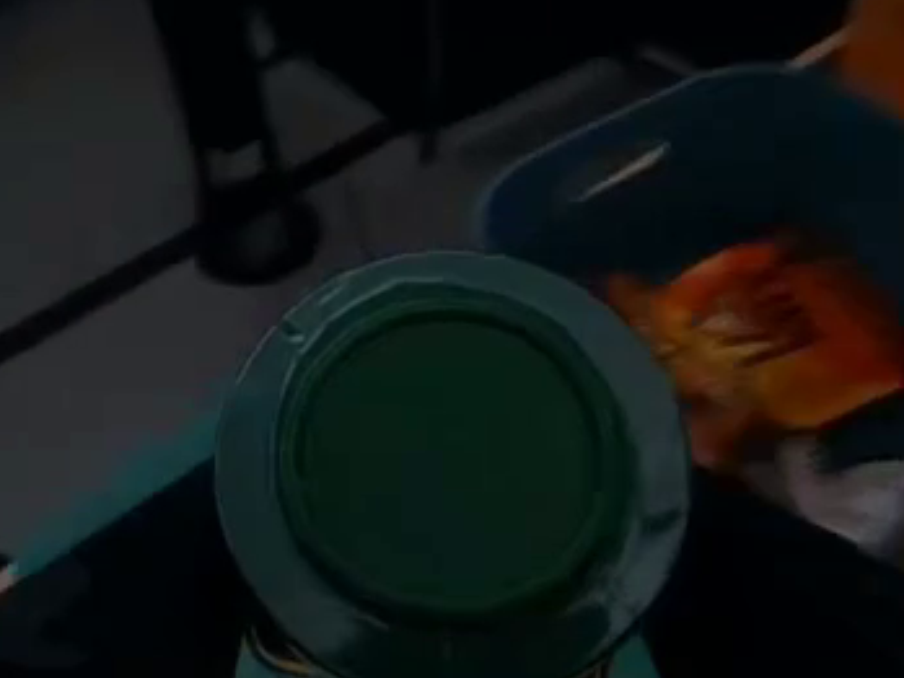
Operator: Is the x-value of the dark green lid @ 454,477 larger than that of the orange foil packet @ 770,332 in the image?
Robot: no
Operator: The arm sets a ruler down so it separates the dark green lid from the orange foil packet @ 770,332. Which side of the ruler is the dark green lid on in the image, left or right?
Robot: left
Operator: Going from the bottom of the image toward the top, which do you get to later: the dark green lid or the orange foil packet @ 770,332?
Robot: the orange foil packet
Operator: With a gradient filter shading the upper part of the frame, which of the orange foil packet @ 770,332 or the dark green lid receives heavier shading?
Robot: the orange foil packet
Operator: Suppose a person claims the dark green lid is farther from the lens than the orange foil packet @ 770,332. Is that person right or wrong?
Robot: wrong
